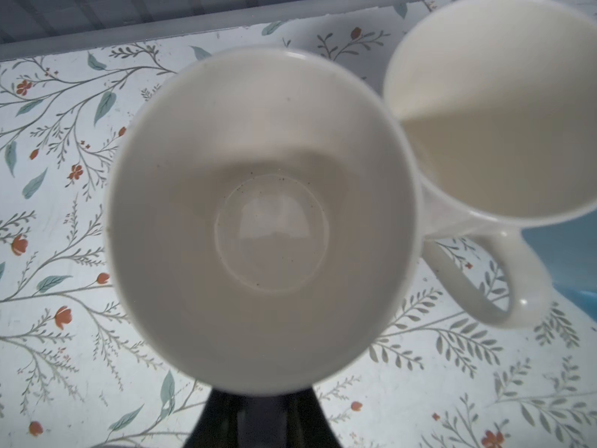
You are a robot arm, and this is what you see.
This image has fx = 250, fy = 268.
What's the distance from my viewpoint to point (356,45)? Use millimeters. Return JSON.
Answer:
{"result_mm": 215}
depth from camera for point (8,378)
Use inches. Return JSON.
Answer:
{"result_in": 6.6}
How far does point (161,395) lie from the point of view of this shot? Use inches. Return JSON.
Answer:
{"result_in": 6.7}
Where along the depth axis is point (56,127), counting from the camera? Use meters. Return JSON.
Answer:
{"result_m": 0.200}
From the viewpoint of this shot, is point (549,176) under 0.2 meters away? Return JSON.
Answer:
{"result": true}
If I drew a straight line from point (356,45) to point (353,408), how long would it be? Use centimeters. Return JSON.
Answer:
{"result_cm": 25.6}
